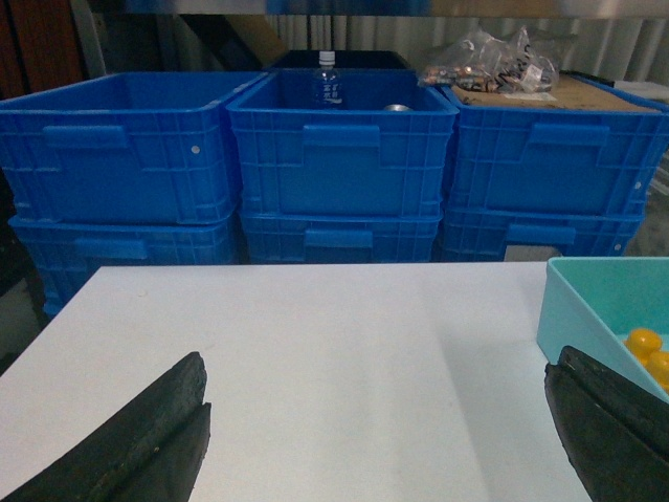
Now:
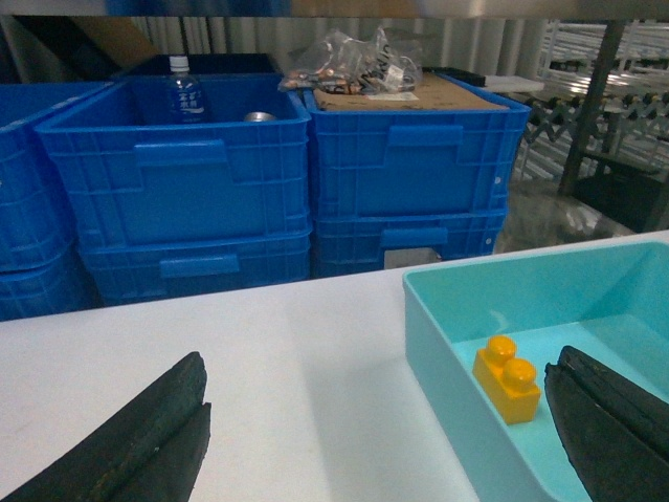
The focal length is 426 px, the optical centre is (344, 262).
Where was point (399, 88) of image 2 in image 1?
[535, 88]
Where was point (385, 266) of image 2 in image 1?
[506, 260]
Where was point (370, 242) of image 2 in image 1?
[494, 235]
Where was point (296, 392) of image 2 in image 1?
[433, 356]
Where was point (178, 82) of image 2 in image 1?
[324, 74]
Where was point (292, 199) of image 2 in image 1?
[430, 186]
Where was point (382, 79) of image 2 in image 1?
[520, 78]
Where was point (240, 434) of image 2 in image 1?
[386, 382]
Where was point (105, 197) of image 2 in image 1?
[270, 170]
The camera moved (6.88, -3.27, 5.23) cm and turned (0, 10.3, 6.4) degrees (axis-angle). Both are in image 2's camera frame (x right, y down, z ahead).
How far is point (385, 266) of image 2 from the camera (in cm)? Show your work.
Match in image 1: (506, 260)
Lens distortion: small
Corrected for the turn = (506, 260) rotated by (0, -10.3, -6.4) degrees = (422, 247)
Disparity in x = 422 − 385 = 37 px
Pixels from centre = 422 − 344 = 78 px
Depth = (focal length × move right − pixels from centre × move ahead) / disparity = (426 × 6.88 − 78 × 5.23) / 37 = (2930.88 − 407.94) / 37 = 2522.94 / 37 = 68.2 cm
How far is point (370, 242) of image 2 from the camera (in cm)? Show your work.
Match in image 1: (494, 235)
Lens distortion: small
Corrected for the turn = (494, 235) rotated by (0, -10.3, -6.4) degrees = (409, 225)
Disparity in x = 409 − 370 = 39 px
Pixels from centre = 409 − 344 = 65 px
Depth = (focal length × move right − pixels from centre × move ahead) / disparity = (426 × 6.88 − 65 × 5.23) / 39 = (2930.88 − 339.95) / 39 = 2590.93 / 39 = 66.4 cm
